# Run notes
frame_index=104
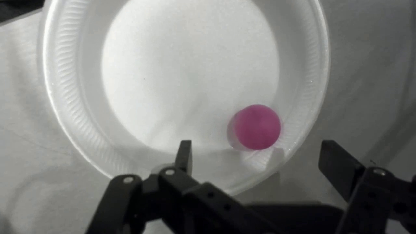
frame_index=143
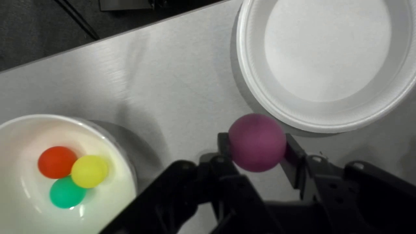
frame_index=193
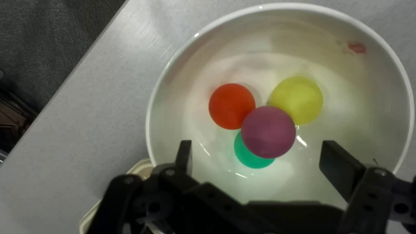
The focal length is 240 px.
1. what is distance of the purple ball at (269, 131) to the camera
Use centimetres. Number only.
18.1
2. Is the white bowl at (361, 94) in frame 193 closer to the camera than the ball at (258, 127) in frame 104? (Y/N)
Y.
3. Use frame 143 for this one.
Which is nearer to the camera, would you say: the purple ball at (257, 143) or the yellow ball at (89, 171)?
purple ball
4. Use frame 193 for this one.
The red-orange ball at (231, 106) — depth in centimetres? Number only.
20.1
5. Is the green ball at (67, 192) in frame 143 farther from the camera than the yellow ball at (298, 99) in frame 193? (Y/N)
Y.
